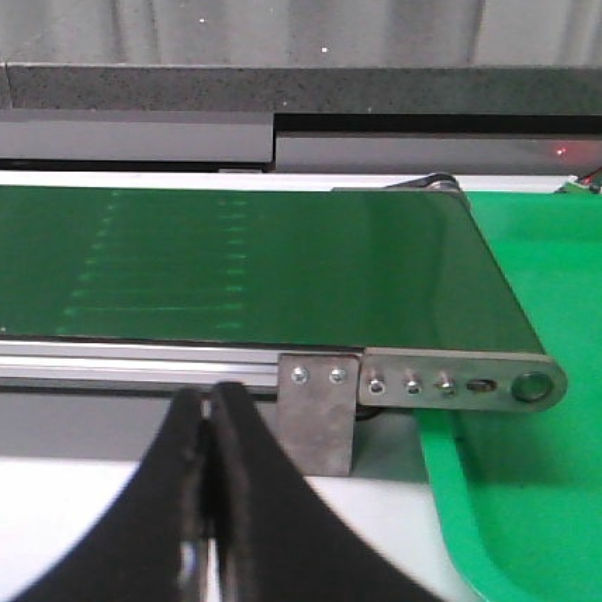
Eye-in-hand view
the green tray located at (547, 497) lateral side vs the fingertips ... Right.
camera depth of the green tray located at (547, 497) ... 297 mm.
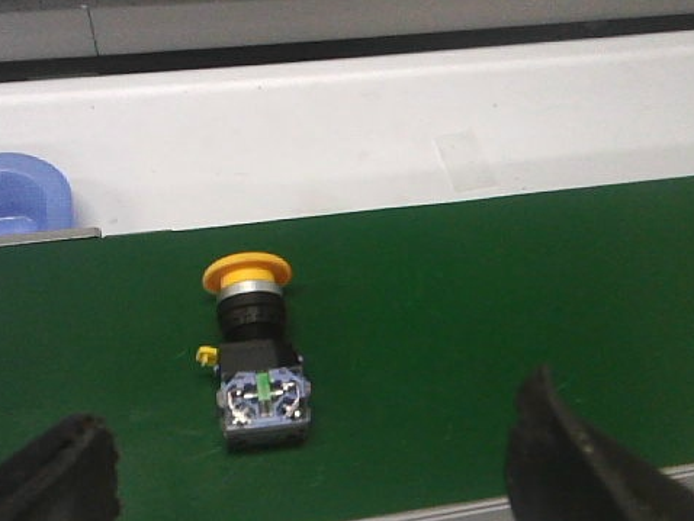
the green tray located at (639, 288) lateral side vs the fingertips ... Right.
camera depth of the green tray ... 328 mm.
